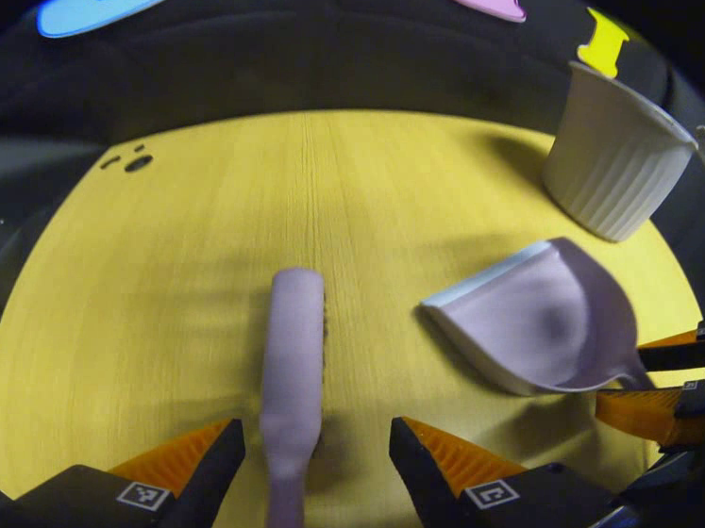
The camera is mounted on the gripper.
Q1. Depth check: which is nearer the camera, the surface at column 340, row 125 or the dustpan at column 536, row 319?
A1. the dustpan at column 536, row 319

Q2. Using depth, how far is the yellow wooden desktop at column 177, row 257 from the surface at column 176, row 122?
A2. 14.9 in

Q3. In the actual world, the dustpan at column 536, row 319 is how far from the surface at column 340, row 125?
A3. 16.2 in

